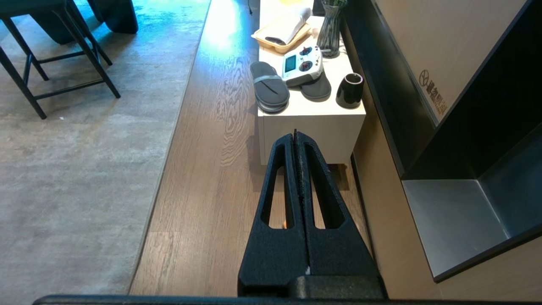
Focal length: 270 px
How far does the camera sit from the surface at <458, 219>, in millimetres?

754 mm

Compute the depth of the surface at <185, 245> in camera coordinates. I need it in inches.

42.6 in

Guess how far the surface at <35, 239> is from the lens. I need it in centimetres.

110.1 cm

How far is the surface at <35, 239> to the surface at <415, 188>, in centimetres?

145.0 cm

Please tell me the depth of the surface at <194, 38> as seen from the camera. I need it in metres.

2.036 m

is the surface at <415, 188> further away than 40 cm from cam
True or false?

true

